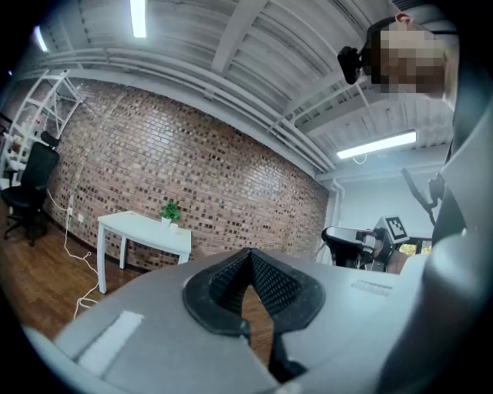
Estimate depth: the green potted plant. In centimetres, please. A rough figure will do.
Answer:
Around 113 cm
